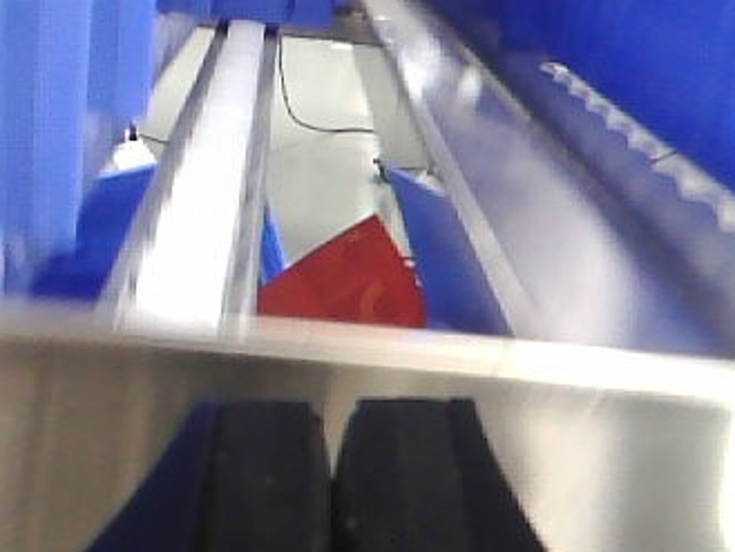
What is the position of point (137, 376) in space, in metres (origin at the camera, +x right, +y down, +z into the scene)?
(-0.044, 0.019, 0.211)

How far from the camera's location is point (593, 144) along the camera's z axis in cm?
49.6

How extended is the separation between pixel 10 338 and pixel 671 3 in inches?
13.46

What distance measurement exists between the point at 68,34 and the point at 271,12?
0.48 metres

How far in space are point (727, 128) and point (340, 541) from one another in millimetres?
359

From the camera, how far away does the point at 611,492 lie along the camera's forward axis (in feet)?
0.76

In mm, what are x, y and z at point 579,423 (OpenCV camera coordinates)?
(42, 29, 229)

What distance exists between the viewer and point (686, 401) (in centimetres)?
23.1

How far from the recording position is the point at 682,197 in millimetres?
419

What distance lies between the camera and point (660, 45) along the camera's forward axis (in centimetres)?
47.5

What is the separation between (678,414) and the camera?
0.23m

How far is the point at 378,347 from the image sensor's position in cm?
22.7

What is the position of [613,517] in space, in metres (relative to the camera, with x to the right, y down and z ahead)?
(0.049, 0.048, 0.230)

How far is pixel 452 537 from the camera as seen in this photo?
0.09 meters

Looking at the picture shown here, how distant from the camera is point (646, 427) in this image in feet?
0.76

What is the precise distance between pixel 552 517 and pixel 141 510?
6.10 inches
